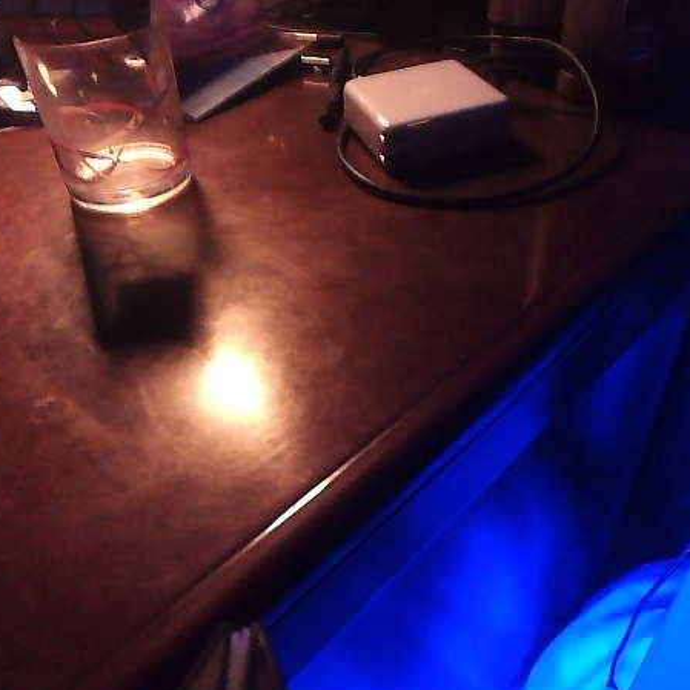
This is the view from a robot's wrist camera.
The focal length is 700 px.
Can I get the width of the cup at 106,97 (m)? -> 0.073 metres.
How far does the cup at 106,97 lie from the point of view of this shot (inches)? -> 14.2 inches.
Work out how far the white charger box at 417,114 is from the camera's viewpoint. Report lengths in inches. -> 15.6 inches.
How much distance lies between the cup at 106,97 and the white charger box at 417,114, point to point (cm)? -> 16.9 centimetres.
